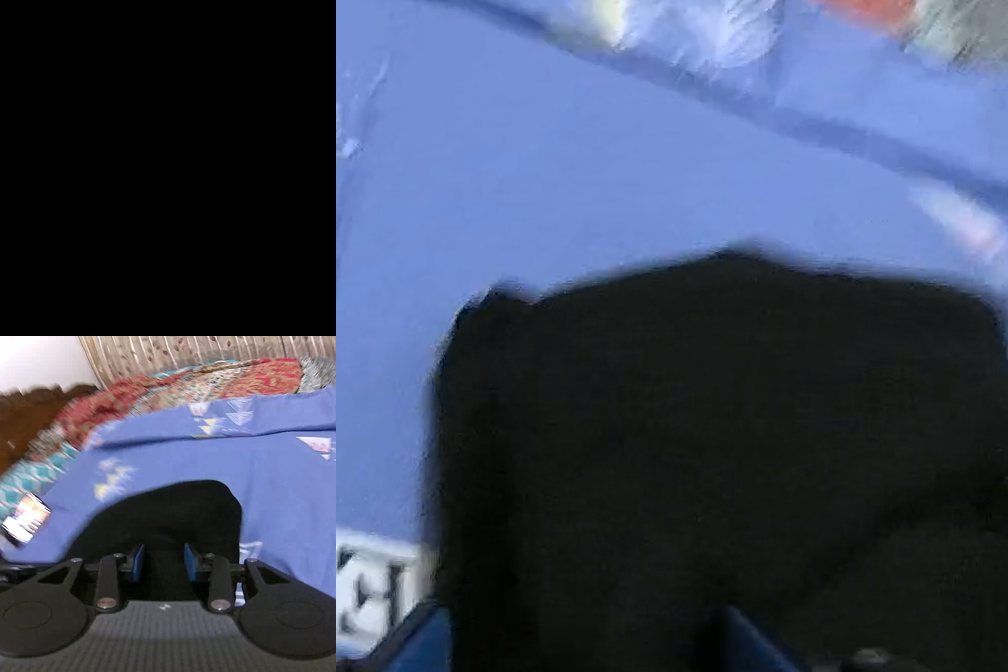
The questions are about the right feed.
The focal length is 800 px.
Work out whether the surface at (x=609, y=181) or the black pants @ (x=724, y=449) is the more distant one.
The surface at (x=609, y=181).

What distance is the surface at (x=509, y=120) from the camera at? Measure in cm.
Roughly 38.8 cm.

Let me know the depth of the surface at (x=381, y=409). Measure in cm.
Roughly 22.0 cm.

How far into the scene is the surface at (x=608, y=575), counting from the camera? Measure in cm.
Roughly 14.9 cm.

